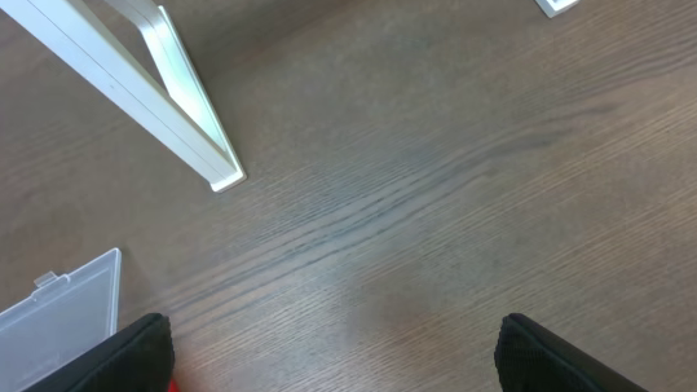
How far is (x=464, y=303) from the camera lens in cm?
29.0

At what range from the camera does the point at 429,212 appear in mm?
304

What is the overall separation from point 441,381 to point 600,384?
23.9 cm

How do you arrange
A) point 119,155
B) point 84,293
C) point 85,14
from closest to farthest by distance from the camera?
point 85,14 → point 84,293 → point 119,155

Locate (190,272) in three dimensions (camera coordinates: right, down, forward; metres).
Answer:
(-0.118, 0.057, 0.314)

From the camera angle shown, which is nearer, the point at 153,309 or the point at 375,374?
the point at 375,374

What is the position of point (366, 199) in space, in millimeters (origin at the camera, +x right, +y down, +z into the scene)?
(13, 3, 311)

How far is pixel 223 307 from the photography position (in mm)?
307

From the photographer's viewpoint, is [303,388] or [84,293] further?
[84,293]

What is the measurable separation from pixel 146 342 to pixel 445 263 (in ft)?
0.78

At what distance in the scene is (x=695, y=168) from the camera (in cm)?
29.0

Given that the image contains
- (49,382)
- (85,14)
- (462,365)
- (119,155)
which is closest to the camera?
(49,382)

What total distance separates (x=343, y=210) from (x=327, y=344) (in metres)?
0.10

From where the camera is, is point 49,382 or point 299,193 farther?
point 299,193

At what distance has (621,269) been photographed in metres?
0.28

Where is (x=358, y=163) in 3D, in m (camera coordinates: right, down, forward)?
(0.007, -0.024, 0.317)

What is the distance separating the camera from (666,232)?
285mm

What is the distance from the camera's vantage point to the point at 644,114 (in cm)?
30.0

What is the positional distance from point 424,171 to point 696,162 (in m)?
0.18

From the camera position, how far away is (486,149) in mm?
308

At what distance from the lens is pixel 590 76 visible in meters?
0.31

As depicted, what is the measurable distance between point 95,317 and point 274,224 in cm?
14.0

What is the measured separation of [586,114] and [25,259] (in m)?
0.44
